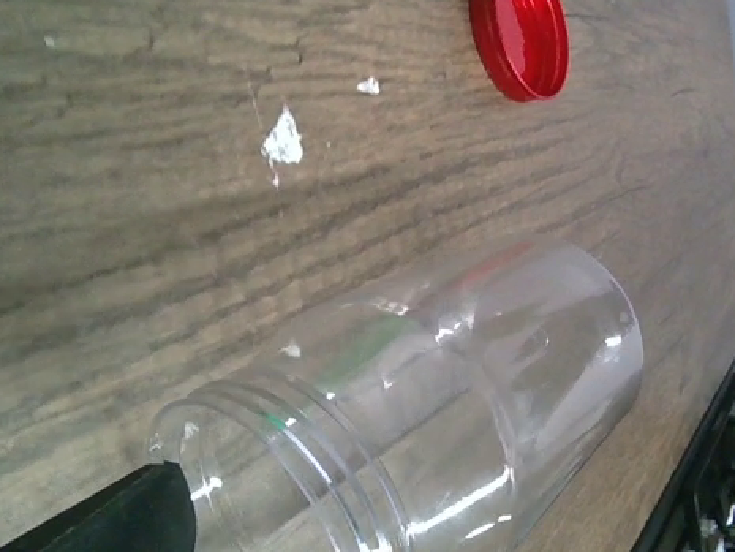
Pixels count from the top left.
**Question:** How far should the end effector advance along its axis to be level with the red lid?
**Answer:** About 23.2 centimetres.

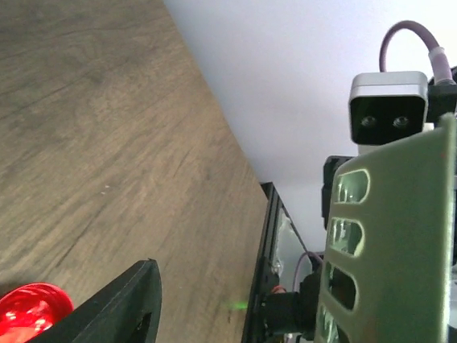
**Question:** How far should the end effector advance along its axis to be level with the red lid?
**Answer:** About 8.5 centimetres.

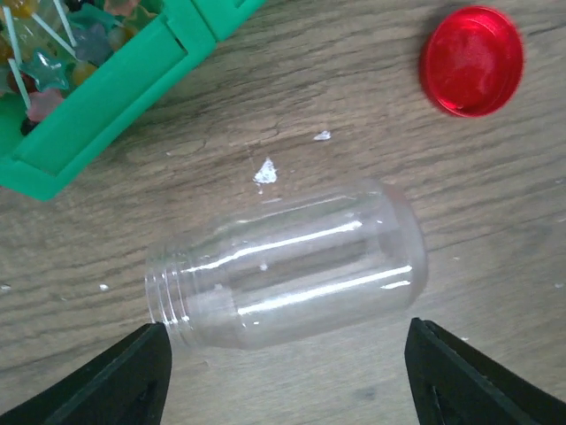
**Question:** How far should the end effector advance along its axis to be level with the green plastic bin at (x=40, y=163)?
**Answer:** About 8.6 centimetres.

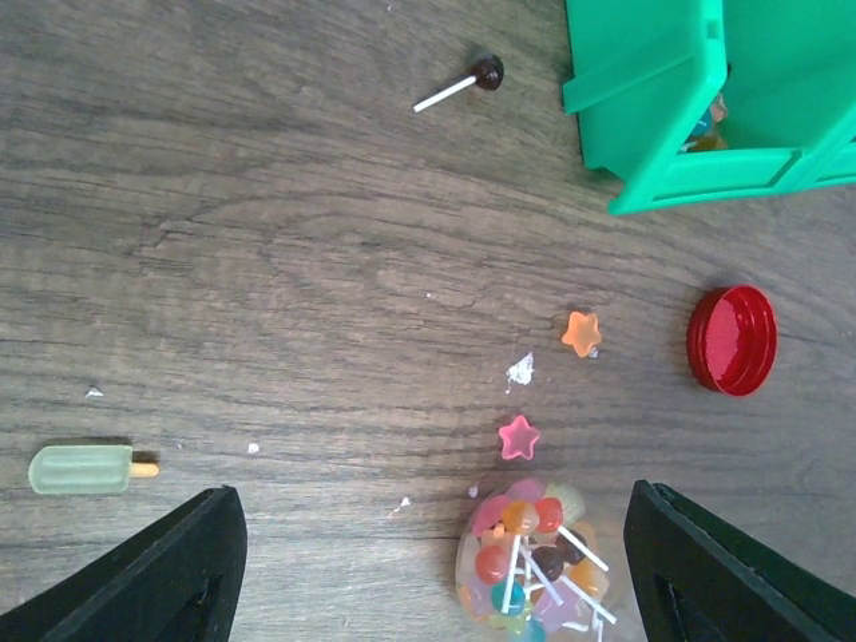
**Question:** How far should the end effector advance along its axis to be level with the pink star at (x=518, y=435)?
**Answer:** About 12.6 centimetres.

